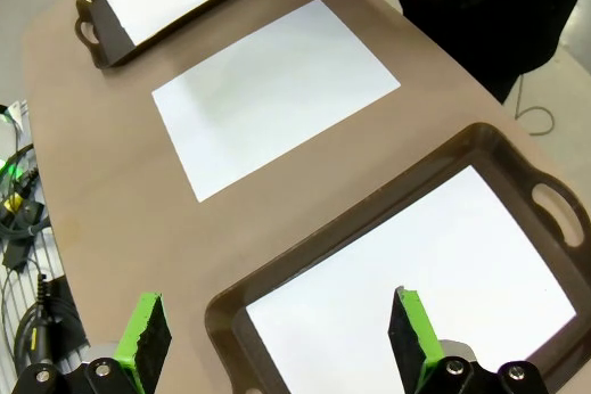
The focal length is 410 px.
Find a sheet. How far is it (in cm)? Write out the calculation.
Pixel: (292, 79)
Opposite edges: (174, 147), (359, 40)
Apparent size = √((359 − 174)² + (147 − 40)²) = 214 px
True size ≈ 29.7 cm
Distance from the camera = focal length × true size ÷ apparent size = 410 × 29.7 ÷ 214 = 56.9 cm
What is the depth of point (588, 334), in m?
0.323
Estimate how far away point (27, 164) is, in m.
0.777
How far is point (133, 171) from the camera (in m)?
0.546
